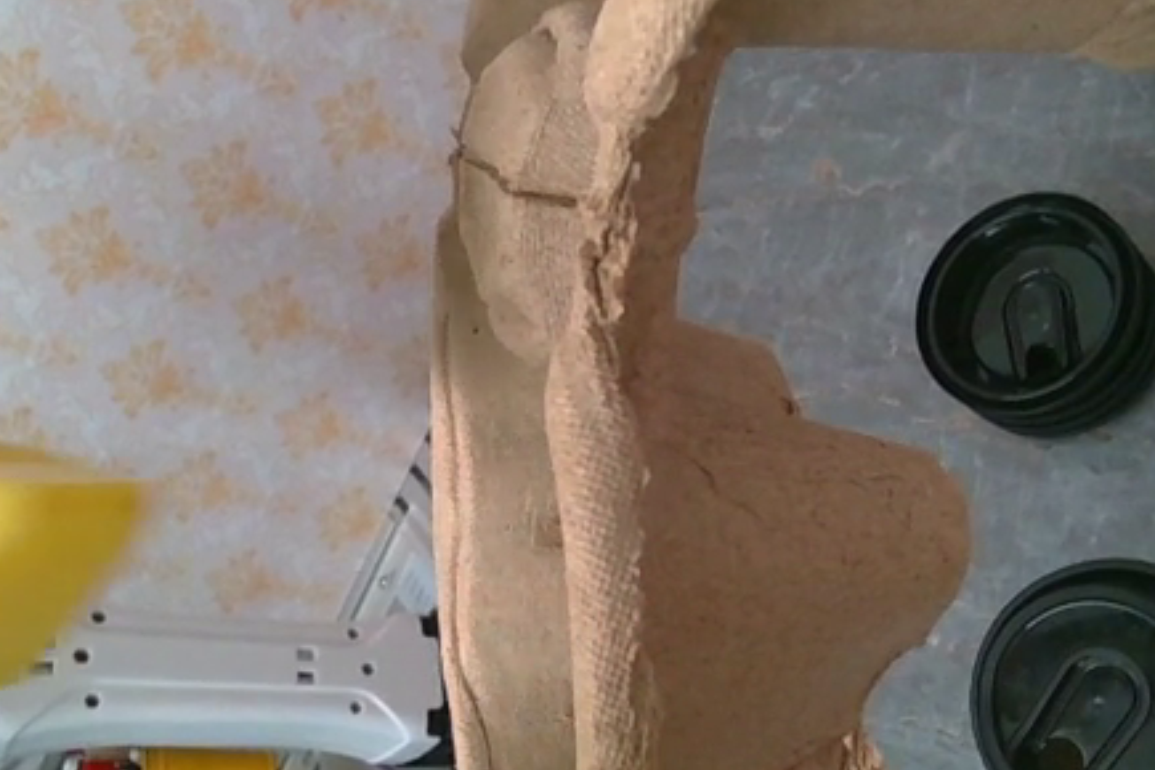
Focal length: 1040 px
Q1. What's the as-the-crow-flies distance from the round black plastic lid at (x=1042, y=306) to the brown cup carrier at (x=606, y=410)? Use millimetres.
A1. about 394 mm

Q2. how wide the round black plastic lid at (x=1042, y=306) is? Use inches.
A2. about 3.8 in

